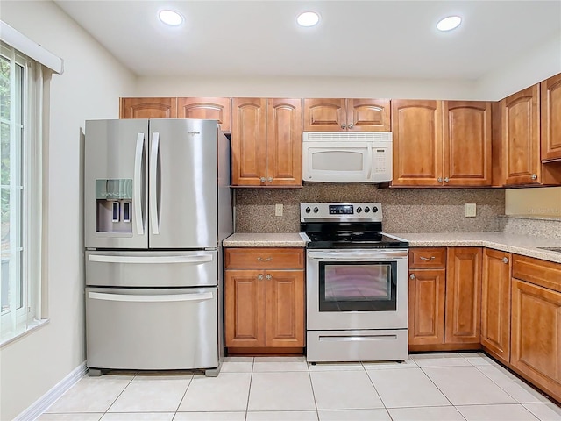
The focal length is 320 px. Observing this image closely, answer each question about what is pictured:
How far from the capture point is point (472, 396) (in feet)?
6.44

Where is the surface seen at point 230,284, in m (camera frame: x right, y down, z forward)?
(-0.37, 0.55, 2.40)

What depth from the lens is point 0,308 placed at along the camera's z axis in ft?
5.26

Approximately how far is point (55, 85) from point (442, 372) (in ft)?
10.2

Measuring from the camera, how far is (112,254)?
2164mm

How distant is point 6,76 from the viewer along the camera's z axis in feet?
5.32

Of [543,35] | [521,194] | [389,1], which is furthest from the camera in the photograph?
[521,194]

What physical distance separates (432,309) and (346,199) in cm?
116

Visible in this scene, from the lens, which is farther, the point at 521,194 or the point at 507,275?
the point at 521,194

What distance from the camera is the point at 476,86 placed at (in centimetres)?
307

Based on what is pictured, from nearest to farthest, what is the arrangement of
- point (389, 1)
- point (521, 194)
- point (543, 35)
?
1. point (389, 1)
2. point (543, 35)
3. point (521, 194)

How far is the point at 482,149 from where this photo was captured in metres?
2.76

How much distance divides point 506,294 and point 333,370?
1.29 meters

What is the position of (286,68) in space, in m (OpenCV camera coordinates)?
(0.05, -1.25, 2.85)

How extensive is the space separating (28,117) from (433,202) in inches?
124

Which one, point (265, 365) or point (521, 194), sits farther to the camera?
point (521, 194)

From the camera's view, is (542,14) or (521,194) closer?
(542,14)

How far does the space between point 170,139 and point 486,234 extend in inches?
107

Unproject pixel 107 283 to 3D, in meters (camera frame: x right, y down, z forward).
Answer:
(-1.17, 0.49, 2.18)

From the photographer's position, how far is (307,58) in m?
2.65

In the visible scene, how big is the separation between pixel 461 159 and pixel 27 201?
123 inches

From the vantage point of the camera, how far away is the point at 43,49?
1.73 meters

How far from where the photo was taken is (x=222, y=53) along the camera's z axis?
258 centimetres
